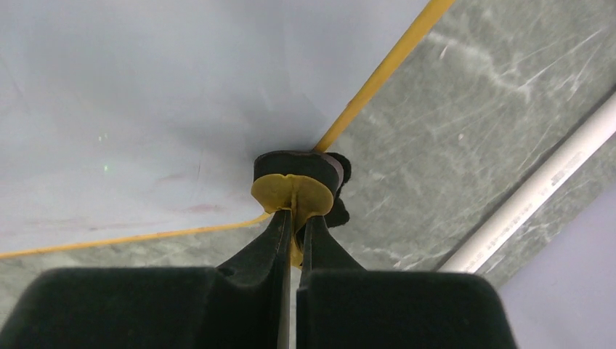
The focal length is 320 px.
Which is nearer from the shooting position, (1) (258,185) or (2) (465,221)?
(1) (258,185)

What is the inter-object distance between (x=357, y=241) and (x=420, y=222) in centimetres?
6.7

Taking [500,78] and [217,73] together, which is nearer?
[217,73]

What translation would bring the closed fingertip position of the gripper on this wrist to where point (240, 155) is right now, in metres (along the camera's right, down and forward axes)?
(-0.036, -0.029, 0.030)

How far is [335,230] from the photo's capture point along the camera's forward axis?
0.846 feet

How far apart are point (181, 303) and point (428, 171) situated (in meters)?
0.266

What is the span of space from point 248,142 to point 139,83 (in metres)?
0.060

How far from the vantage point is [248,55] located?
0.515 feet

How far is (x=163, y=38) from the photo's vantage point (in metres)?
0.142

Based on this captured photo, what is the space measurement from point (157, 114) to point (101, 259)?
0.105 m

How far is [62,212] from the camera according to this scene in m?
0.163

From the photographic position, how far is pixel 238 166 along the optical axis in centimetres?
18.2

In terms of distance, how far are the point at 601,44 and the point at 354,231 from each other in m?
0.289

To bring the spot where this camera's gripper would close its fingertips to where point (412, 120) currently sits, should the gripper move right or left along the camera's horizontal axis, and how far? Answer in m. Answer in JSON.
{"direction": "right", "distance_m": 0.082}

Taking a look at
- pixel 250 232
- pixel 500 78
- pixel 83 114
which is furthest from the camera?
pixel 500 78

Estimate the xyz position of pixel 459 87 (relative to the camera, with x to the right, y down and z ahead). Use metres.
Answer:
(0.115, -0.067, 0.247)

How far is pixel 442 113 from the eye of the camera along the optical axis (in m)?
0.251

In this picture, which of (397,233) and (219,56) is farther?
(397,233)

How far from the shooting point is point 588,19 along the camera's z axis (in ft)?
0.891

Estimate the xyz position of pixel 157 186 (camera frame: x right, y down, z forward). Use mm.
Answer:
(-86, 7, 174)

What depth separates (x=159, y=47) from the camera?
0.143 meters

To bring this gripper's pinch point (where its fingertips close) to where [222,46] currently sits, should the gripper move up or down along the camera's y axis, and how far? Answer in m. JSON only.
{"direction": "up", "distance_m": 0.080}

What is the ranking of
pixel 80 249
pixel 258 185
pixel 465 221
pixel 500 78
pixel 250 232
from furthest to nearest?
pixel 465 221
pixel 500 78
pixel 250 232
pixel 80 249
pixel 258 185

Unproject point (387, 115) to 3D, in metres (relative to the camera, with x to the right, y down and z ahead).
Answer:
(0.054, -0.042, 0.232)

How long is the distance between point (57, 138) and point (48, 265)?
85 millimetres

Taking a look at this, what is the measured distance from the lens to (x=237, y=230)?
8.70 inches

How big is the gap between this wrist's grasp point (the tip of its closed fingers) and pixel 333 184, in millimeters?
31
